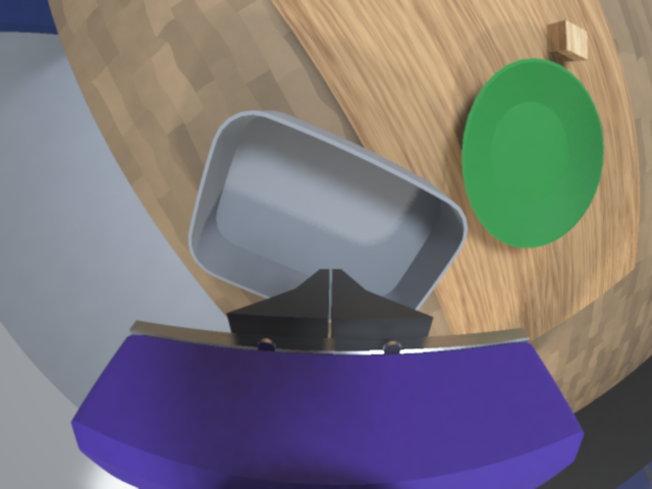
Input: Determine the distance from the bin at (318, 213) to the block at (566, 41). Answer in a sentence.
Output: The distance separating the bin at (318, 213) and the block at (566, 41) is roughly 10.2 inches.
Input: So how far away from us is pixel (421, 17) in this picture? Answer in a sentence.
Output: In camera coordinates, pixel (421, 17) has a depth of 6.2 inches.
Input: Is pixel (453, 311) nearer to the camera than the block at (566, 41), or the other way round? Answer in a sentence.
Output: Of the block at (566, 41) and pixel (453, 311), the camera is closer to the block at (566, 41).
